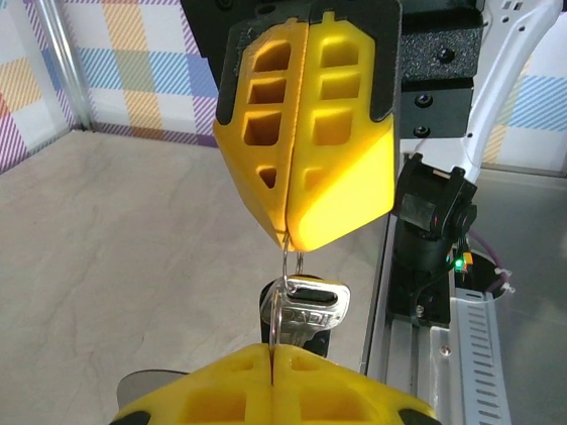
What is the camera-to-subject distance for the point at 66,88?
2.898 ft

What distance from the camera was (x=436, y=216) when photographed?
0.420 m

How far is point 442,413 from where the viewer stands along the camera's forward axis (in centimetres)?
36.8

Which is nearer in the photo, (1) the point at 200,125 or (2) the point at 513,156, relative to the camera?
(2) the point at 513,156

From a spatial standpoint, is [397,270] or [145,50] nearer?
[397,270]

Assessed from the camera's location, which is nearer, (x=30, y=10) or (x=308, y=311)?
(x=308, y=311)

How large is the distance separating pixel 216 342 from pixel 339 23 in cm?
38.5

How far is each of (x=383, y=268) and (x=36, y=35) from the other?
831mm

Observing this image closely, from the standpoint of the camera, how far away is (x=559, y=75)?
2.064 ft

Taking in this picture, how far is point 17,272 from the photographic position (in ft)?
1.704

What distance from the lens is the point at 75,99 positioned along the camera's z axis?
0.901 m

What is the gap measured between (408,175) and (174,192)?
40.1 cm

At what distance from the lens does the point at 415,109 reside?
154mm

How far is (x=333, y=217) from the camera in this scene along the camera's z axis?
0.103 meters

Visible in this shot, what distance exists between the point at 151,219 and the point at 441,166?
1.388 ft

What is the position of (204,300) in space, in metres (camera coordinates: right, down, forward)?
(-0.097, 0.107, 0.480)

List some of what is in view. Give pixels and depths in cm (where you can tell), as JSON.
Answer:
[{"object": "keys", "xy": [314, 309], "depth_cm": 11.6}, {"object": "keyring", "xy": [284, 262]}]

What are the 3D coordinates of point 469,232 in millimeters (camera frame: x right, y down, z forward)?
(270, 29, 582)
